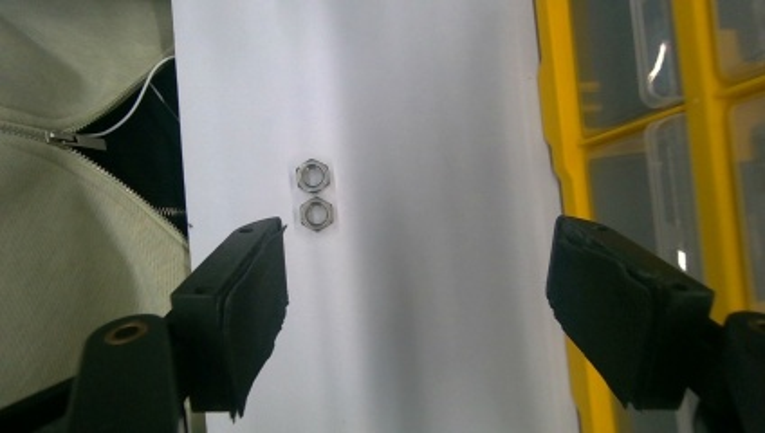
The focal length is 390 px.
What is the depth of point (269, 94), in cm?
26.4
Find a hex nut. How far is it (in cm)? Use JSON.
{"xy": [316, 210], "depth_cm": 26.6}
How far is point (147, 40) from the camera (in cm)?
30.3
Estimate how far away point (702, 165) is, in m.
0.175
